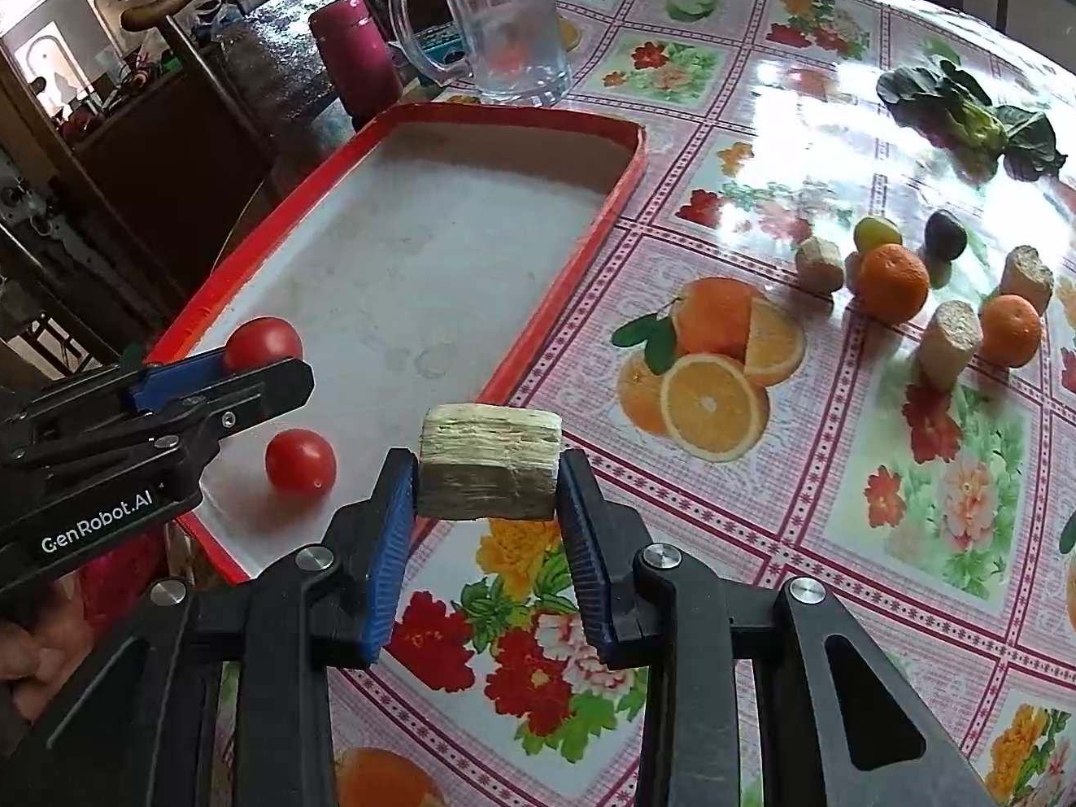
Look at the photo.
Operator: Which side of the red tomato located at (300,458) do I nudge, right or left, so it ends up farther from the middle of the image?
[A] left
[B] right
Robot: B
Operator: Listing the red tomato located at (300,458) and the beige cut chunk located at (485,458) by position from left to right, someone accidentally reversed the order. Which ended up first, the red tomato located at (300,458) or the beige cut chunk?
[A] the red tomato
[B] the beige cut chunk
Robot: B
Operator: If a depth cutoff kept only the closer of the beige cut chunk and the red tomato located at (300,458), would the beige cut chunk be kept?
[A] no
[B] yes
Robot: B
